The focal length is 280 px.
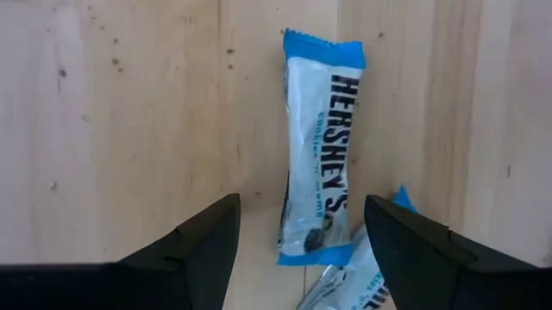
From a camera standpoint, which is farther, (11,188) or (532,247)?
(532,247)

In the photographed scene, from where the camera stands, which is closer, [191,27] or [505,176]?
[191,27]

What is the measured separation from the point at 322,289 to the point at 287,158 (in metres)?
0.060

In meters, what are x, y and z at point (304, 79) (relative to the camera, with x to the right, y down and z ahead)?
(0.009, -0.027, 0.096)

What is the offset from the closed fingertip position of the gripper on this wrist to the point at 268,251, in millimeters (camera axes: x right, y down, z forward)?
(-14, 20, 7)

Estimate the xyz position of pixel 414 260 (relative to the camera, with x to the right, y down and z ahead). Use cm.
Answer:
(3.7, 2.8, 7.5)

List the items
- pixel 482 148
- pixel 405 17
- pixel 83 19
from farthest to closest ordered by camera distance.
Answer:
pixel 482 148 > pixel 405 17 > pixel 83 19

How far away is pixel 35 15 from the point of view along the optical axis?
86mm

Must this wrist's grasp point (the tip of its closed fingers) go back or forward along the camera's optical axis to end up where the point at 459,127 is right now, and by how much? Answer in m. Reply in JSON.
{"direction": "forward", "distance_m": 0.021}

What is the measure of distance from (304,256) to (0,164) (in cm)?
10.8

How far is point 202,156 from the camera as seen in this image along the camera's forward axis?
0.104 m

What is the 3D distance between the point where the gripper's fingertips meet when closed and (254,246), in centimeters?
2.7

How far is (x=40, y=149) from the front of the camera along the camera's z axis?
9.2 centimetres

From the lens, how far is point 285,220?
0.104 metres

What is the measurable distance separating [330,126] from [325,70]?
0.065ft

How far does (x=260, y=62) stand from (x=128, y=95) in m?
0.048

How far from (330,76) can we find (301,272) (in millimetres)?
83

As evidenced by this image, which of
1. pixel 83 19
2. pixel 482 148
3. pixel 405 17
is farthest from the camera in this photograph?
pixel 482 148

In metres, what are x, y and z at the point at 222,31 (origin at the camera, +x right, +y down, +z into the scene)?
(-0.020, -0.045, 0.100)

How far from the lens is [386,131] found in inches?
4.80

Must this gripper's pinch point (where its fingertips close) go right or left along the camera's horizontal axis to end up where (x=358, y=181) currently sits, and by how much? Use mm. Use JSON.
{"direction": "right", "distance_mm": 25}

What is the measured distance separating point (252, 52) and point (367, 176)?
0.071 metres

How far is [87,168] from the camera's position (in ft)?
0.314

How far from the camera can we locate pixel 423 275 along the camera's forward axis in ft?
0.234

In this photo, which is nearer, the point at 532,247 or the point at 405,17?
the point at 405,17

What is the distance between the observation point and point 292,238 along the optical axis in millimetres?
104

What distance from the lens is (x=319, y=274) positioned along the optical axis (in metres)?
0.124
